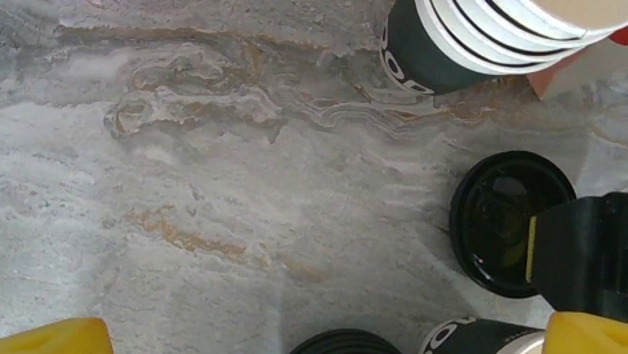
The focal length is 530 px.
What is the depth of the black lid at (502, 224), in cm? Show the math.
Physical size ≈ 8.7 cm
Edge pixels: (479, 283), (532, 153)
Apparent size = √((532 - 479)² + (283 - 153)²) = 140 px
Depth = focal length · physical size / apparent size = 530 · 8.7 / 140 = 32.9 cm
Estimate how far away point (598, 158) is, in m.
0.362
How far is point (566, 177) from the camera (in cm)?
33.0
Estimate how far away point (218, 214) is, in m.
0.313
